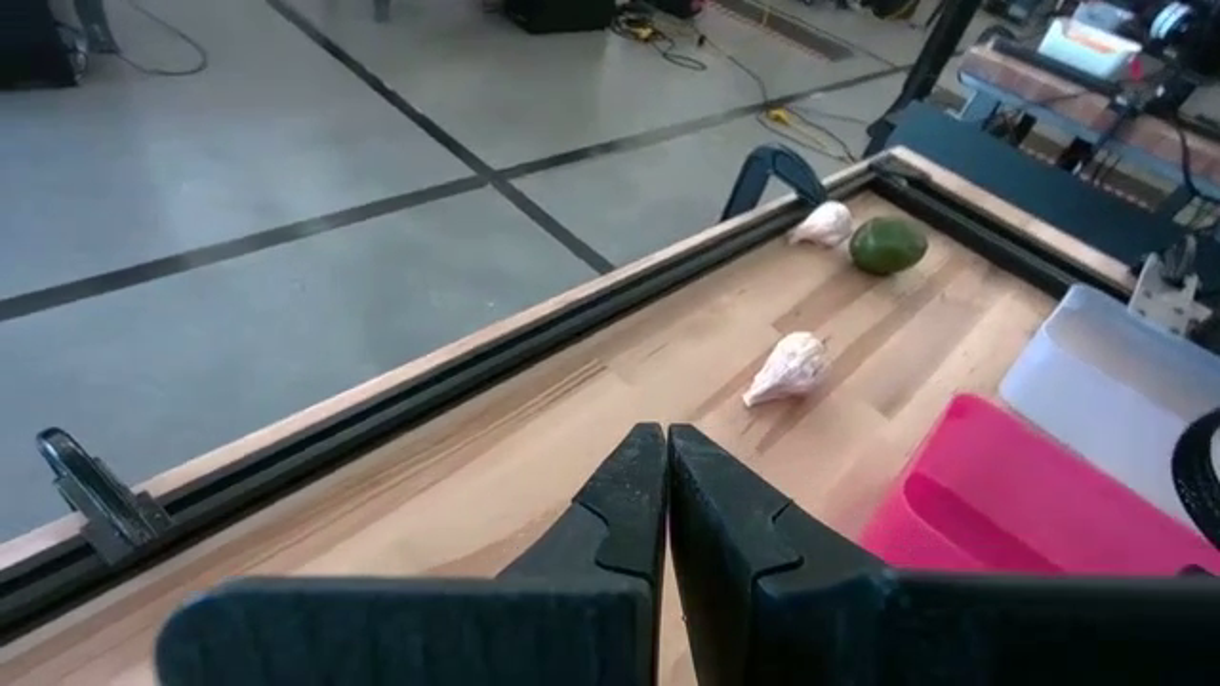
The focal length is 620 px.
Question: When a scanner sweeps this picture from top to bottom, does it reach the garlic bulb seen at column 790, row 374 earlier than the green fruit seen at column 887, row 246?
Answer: no

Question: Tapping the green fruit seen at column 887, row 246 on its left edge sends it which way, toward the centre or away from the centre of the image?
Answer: away from the centre

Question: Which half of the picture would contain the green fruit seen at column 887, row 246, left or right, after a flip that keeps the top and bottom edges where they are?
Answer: left

